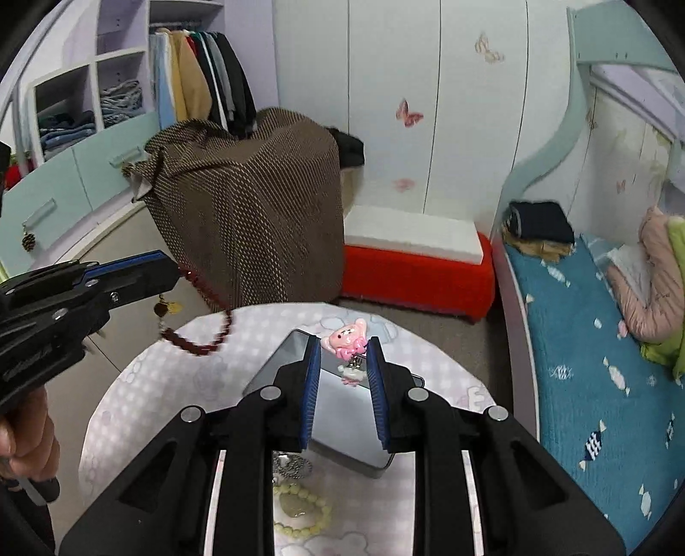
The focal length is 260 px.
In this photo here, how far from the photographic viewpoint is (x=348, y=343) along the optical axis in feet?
0.415

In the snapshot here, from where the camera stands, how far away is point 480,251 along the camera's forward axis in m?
0.995

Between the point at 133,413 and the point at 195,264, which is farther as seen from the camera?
the point at 195,264

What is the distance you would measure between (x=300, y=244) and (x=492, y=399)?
0.669 meters

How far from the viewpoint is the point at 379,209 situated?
1285mm

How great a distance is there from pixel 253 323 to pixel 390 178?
106.5 centimetres

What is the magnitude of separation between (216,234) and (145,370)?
472 millimetres

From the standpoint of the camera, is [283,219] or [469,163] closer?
[283,219]

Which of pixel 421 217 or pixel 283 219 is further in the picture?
pixel 421 217

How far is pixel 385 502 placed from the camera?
0.180 m

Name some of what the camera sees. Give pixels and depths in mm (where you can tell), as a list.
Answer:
- checked tablecloth (141, 385): 270 mm
- pink cartoon charm (348, 340): 128 mm
- brown covered chair (257, 205): 588 mm
- bed (600, 364)
- pale yellow bead bracelet (302, 509)
- open grey metal box (343, 411): 201 mm

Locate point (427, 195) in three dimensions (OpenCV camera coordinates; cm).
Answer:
(41.5, -40.6, 119.8)

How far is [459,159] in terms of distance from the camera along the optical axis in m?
1.034

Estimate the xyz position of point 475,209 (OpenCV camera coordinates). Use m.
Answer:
(0.655, -0.342, 1.159)

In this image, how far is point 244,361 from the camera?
0.312 m

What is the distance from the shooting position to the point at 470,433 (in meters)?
0.063

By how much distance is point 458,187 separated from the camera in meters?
1.123

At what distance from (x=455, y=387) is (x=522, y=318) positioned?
0.645 metres
